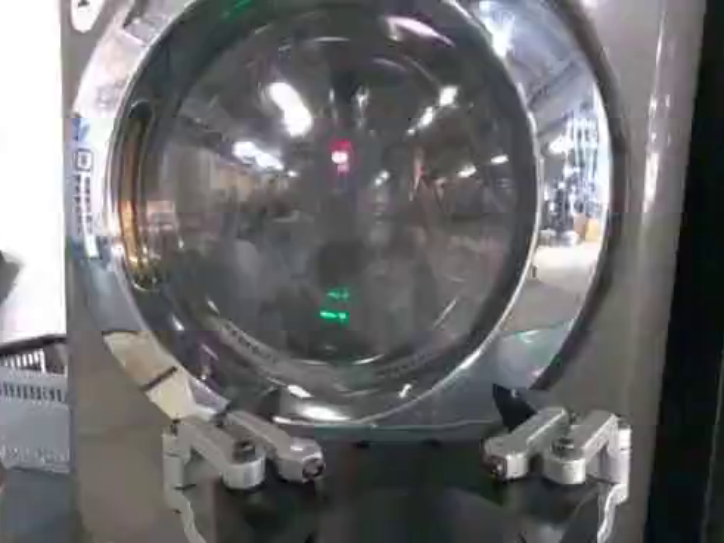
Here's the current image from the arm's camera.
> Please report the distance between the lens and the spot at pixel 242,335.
From where the picture was taken, the spot at pixel 242,335 is about 0.582 m away.
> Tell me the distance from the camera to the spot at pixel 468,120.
The spot at pixel 468,120 is at a depth of 0.512 m.
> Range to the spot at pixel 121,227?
The distance between the camera and the spot at pixel 121,227 comes out to 0.529 m.
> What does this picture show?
A front-loading laundry machine with a closed round glass door, seen from just in front, with gripper fingers at the bottom of the view.
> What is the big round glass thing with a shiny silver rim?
It is the door of a front-loading laundry machine.
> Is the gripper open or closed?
It is open.
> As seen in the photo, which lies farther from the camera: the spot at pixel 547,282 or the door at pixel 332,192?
Measured from the camera, the farther of the spot at pixel 547,282 and the door at pixel 332,192 is the door at pixel 332,192.
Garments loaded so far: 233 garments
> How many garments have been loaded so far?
233 garments
